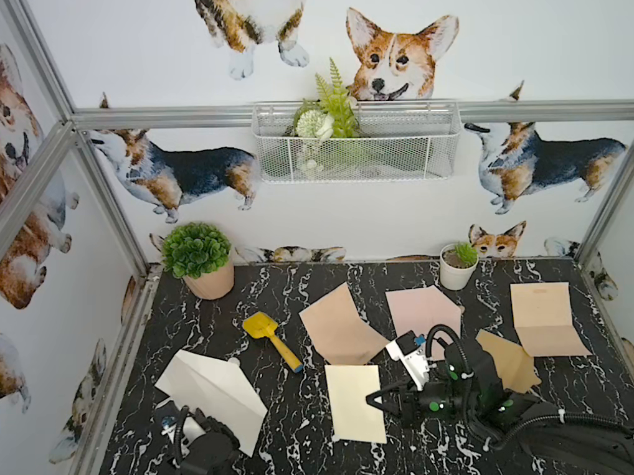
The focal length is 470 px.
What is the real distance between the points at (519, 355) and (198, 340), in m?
0.738
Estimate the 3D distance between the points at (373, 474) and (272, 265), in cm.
62.1
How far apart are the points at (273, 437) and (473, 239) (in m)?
0.724
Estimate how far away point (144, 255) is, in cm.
124.0
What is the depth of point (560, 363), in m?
1.038
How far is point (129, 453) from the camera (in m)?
0.913
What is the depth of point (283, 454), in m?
0.911
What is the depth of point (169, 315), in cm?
113.8
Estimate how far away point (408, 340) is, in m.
0.752
